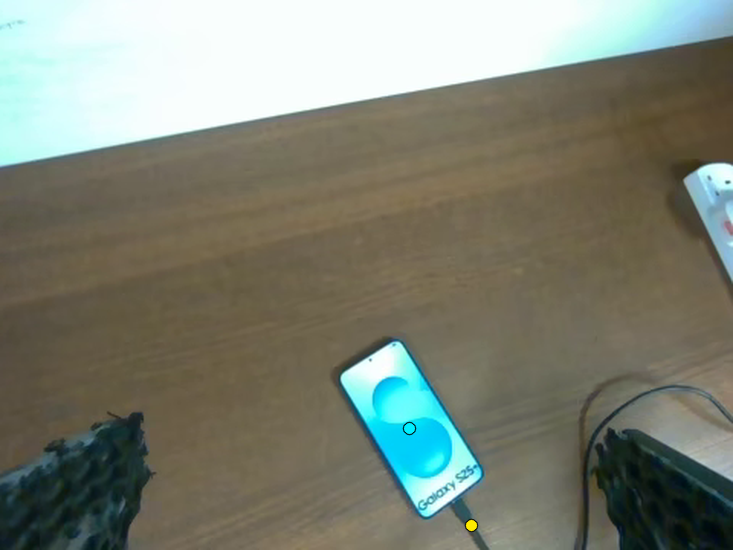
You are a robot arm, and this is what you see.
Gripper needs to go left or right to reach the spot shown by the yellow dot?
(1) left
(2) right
2
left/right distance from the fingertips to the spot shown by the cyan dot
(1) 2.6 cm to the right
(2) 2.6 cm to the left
1
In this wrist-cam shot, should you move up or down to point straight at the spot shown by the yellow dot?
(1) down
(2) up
1
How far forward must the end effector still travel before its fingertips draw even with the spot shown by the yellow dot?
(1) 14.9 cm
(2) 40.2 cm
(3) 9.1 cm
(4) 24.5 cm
4
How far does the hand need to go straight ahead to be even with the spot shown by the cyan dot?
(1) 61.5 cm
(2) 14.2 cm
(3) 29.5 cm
3
